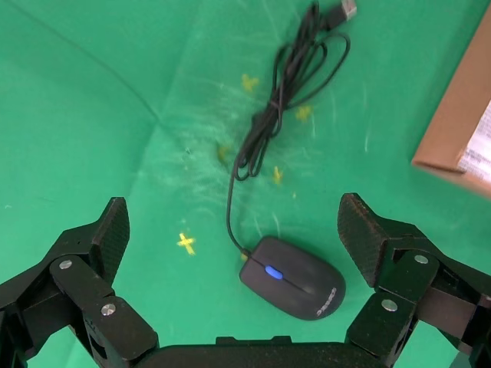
The real-world width of the mouse is close to six centimetres.
The camera depth at the mouse is thirty centimetres.
